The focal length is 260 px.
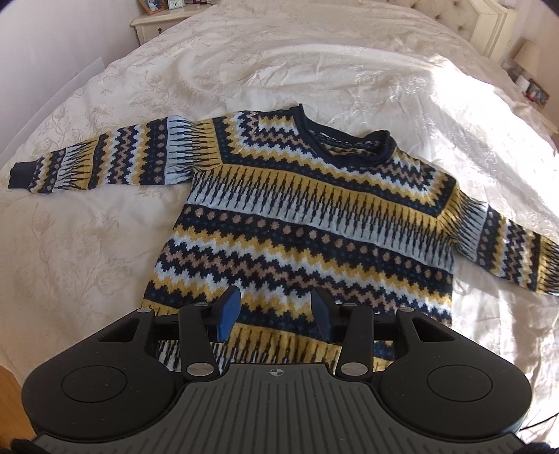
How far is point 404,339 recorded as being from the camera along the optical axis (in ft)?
0.240

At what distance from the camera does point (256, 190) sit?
345 mm

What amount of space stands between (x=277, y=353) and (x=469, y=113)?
73.2 cm

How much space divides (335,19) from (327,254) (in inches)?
39.52

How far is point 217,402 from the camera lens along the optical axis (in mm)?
49

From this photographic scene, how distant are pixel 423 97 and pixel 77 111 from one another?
2.632 ft

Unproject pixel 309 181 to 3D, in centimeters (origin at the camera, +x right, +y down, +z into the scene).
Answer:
(4.5, -7.4, 35.8)

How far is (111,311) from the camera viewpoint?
256mm

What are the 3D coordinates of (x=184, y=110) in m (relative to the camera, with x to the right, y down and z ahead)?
(-0.168, -0.224, 0.415)

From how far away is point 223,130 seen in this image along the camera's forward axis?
39.5 centimetres

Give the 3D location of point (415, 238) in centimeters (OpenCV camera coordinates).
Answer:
(18.9, 0.6, 31.8)

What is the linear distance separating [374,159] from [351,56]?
16.96 inches

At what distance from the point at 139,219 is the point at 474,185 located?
55.9 cm

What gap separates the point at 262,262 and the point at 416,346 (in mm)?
231

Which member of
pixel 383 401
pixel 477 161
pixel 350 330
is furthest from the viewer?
pixel 477 161

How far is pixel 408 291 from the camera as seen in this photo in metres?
0.282

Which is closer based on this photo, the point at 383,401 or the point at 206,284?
the point at 383,401

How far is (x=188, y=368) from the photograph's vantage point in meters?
0.061

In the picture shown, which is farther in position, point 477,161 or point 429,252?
point 477,161

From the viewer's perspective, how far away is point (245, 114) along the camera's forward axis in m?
0.400

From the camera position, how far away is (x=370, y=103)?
1.508 ft

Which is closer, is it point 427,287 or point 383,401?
point 383,401

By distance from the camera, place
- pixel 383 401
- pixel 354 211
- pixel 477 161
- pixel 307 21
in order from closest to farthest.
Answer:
pixel 383 401, pixel 354 211, pixel 477 161, pixel 307 21
